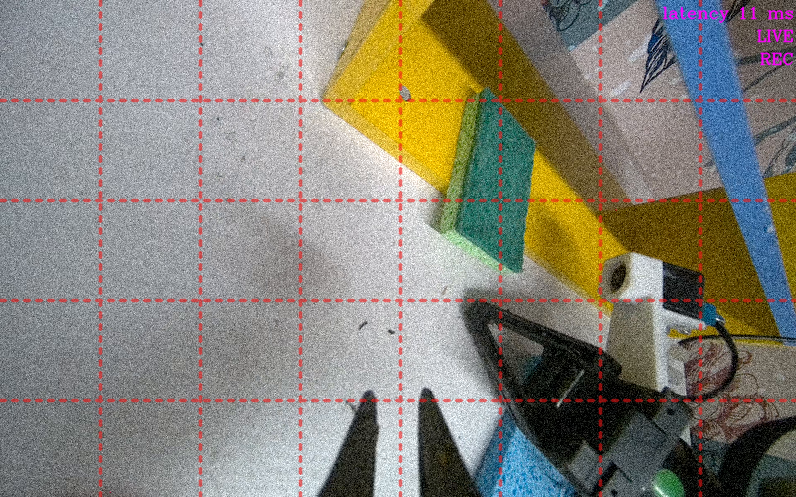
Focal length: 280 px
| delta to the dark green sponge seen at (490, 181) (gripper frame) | Right: 6.9 cm, up: 3.5 cm, forward: 13.4 cm |
